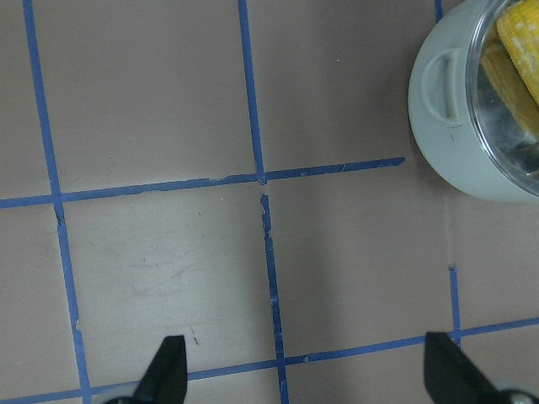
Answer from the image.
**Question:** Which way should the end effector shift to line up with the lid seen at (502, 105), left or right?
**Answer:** The lid seen at (502, 105)? right.

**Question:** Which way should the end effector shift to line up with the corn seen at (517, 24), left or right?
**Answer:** The corn seen at (517, 24)? right.

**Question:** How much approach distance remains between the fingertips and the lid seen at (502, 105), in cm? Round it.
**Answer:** 32 cm.

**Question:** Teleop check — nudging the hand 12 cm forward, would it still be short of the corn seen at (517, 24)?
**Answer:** Yes

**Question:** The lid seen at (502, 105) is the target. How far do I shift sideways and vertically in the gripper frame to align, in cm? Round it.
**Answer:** Shift 26 cm right and 14 cm up.

